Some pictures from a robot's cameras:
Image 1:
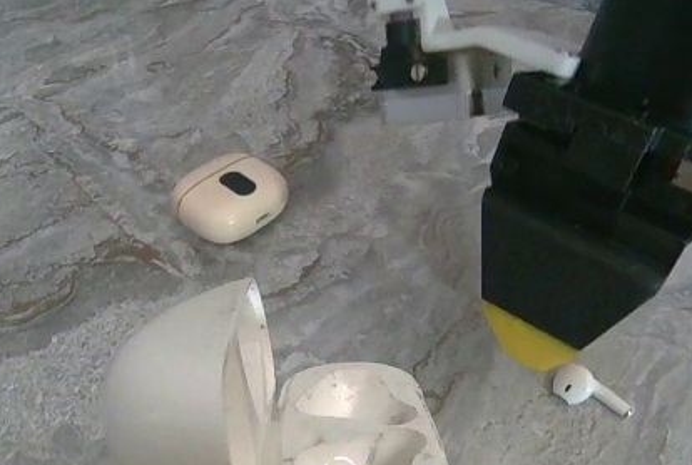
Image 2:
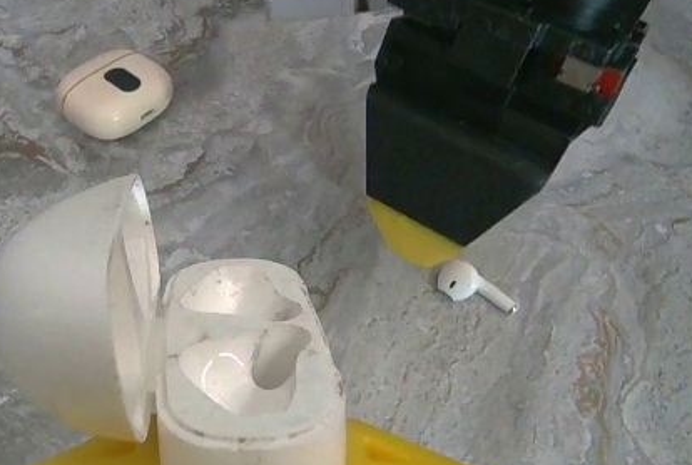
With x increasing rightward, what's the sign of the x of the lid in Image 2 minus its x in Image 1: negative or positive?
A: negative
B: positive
A
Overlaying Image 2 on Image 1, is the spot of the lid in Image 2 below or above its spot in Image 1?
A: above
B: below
A
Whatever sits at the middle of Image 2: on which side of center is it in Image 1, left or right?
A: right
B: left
A
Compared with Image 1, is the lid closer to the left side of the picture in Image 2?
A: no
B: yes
B
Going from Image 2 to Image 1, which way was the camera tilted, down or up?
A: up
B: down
A
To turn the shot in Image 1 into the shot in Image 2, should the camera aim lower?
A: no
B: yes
B
